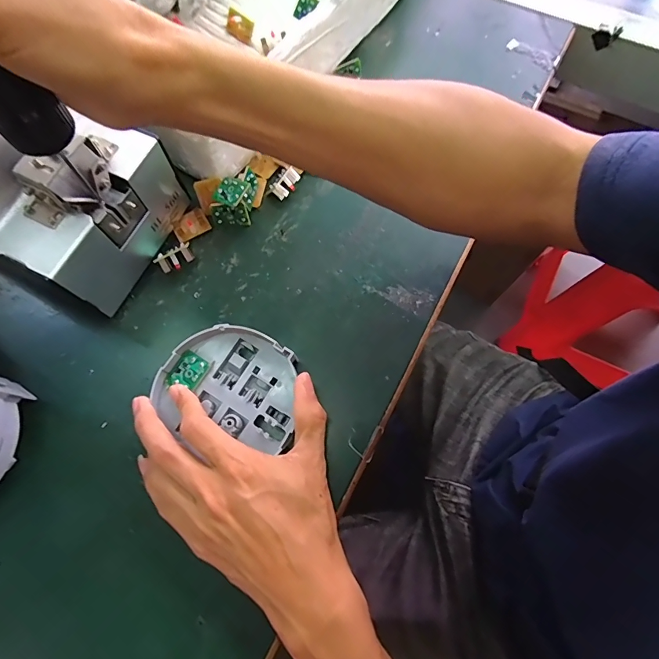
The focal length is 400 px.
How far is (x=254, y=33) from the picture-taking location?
378 mm

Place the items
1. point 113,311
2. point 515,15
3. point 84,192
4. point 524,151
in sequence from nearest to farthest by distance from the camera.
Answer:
1. point 524,151
2. point 84,192
3. point 113,311
4. point 515,15

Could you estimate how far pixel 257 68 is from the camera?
184mm

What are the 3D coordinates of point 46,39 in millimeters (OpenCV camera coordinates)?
(-101, -103, 144)

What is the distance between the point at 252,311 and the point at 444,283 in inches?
6.29

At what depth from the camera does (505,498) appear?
412mm

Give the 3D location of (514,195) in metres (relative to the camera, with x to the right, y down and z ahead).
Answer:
(0.108, -0.079, 0.236)

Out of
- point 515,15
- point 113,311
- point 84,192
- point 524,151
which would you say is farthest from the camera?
point 515,15

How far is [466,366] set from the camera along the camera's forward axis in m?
0.534

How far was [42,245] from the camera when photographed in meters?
0.260

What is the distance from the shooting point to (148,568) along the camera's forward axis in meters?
0.273

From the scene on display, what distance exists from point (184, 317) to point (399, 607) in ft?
1.241

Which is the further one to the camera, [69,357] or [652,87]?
[652,87]

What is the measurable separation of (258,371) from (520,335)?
2.745 ft

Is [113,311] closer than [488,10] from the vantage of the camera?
Yes

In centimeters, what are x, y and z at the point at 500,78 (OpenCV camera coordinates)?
(17.2, -25.2, 40.4)

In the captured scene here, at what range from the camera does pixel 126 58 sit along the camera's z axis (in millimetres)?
160

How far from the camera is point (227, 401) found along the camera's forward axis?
0.293 m

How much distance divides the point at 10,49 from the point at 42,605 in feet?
1.043

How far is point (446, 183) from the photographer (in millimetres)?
229

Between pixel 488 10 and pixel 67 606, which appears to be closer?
pixel 67 606

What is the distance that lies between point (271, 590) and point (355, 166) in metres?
0.247

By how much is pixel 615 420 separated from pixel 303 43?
38.5 centimetres
